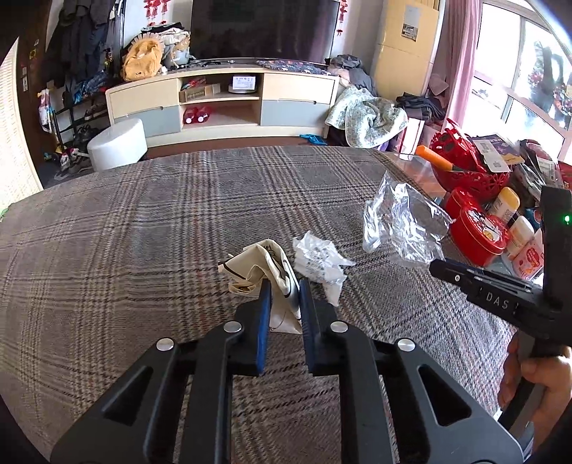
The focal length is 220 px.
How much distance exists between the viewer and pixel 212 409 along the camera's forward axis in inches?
1.59

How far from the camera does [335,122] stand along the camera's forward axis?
51.23 inches

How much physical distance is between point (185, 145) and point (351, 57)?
1.414 m

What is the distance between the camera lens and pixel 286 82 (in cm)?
109.1

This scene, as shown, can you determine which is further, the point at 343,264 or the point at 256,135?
the point at 256,135

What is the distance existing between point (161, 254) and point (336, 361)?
0.652ft

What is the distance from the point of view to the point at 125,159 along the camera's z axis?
2.776ft

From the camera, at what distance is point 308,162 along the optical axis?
0.357m

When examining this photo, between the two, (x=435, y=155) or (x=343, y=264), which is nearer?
(x=343, y=264)

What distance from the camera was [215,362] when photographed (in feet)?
0.191

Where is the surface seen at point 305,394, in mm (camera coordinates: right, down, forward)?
(14, 121, 130)

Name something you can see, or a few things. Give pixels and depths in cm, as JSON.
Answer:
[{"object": "plaid tablecloth", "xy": [143, 221], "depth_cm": 22.6}, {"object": "crumpled cream paper wrapper", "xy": [266, 271], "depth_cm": 12.8}]

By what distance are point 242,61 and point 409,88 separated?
125.4cm

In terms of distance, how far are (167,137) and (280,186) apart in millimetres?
1227

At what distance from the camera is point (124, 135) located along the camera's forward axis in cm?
79.2

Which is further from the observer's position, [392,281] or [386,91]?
[386,91]

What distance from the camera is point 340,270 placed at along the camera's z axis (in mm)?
183

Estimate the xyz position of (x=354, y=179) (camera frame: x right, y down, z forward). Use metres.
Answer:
(0.109, -0.083, 0.339)
